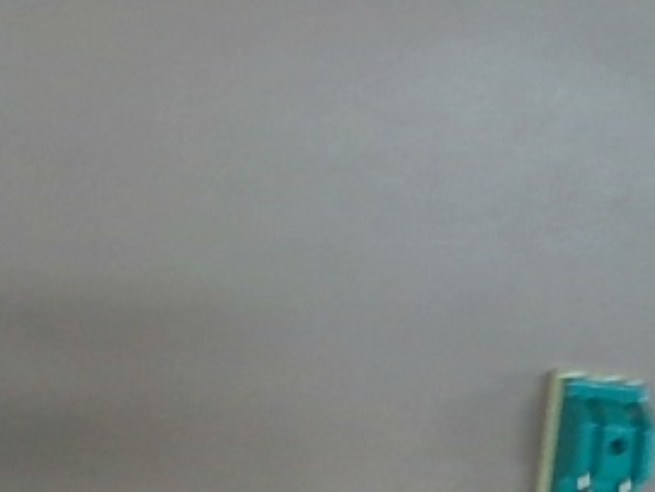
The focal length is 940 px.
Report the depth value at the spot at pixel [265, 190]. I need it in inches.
20.2 in

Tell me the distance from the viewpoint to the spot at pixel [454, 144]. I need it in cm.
52.4 cm

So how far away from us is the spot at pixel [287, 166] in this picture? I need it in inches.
20.2 in

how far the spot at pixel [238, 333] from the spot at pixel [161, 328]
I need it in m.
0.043 m

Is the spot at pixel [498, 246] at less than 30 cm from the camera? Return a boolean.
false

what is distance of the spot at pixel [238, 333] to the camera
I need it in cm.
51.7 cm

